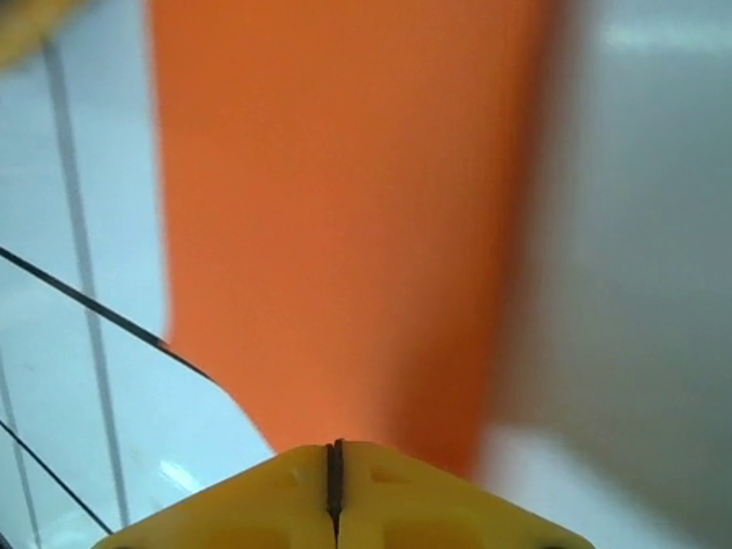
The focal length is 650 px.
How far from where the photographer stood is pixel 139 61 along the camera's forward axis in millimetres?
138

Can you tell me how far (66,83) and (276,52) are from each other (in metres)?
0.08

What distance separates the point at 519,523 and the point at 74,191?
6.10 inches

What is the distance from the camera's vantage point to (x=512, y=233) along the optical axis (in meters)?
0.09

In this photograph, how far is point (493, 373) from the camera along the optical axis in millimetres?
102

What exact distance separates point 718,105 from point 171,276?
4.74 inches

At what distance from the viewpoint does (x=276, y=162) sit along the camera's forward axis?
11.9 cm

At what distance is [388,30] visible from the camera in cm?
9.4

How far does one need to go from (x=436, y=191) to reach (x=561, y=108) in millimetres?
23

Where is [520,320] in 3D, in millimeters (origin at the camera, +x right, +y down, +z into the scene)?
(22, 7, 96)

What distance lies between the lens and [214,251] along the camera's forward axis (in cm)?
14.1

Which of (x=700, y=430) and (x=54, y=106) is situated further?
(x=54, y=106)

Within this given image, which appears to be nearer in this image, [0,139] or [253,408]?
[253,408]

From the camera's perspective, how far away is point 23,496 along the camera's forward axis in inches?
12.18

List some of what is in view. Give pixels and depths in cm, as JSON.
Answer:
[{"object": "blurred paper", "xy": [339, 173], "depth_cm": 10.9}]

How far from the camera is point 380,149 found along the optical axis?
102 mm

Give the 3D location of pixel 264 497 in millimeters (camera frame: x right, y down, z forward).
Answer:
(-12, 26, 75)
